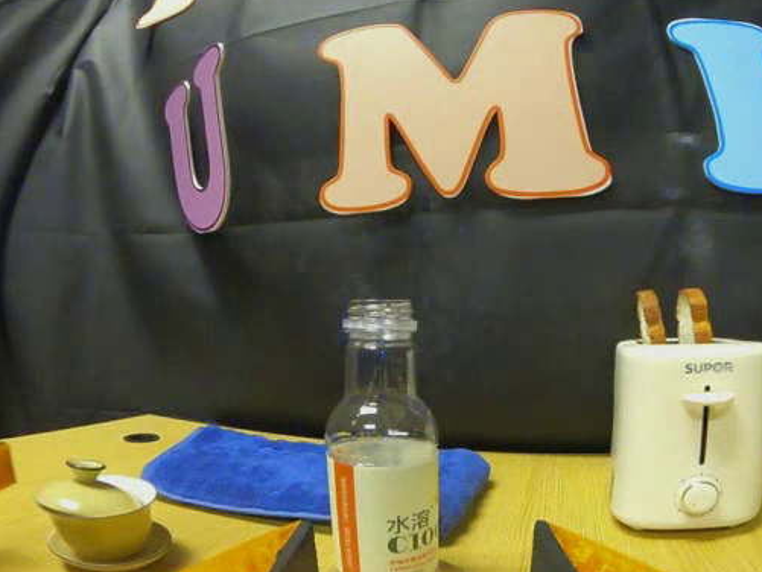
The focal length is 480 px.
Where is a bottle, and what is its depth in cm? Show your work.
Position in the image: (384, 504)
Opposite edges: (328, 456), (437, 454)
Size in pixels = √((437 - 328)² + (456 - 454)²) = 109 px
Physical size ≈ 5.3 cm
Distance = focal length · physical size / size in pixels = 480 · 5.3 / 109 = 23.3 cm
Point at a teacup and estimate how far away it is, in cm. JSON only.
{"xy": [93, 504], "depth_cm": 21.7}
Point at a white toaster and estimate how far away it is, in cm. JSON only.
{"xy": [695, 387], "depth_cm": 27.6}
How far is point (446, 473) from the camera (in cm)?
40.7
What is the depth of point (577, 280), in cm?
49.5
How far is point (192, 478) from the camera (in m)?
0.386
